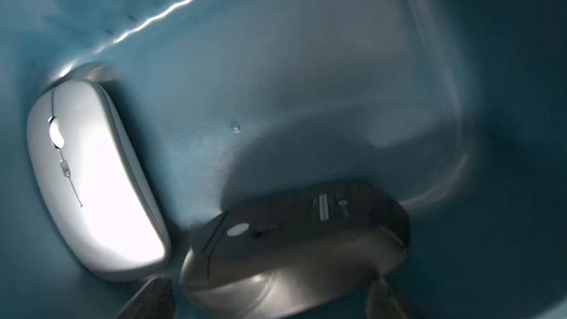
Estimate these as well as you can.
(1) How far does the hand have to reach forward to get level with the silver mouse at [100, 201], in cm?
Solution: 5.4 centimeters ahead.
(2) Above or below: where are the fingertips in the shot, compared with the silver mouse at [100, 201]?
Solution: In the shot, the fingertips are below the silver mouse at [100, 201].
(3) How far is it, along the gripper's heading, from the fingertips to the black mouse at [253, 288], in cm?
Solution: 1.0 centimeters.
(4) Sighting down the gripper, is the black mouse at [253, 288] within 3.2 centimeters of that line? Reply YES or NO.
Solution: YES
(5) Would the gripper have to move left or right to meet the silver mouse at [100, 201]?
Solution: Confirmed: left.
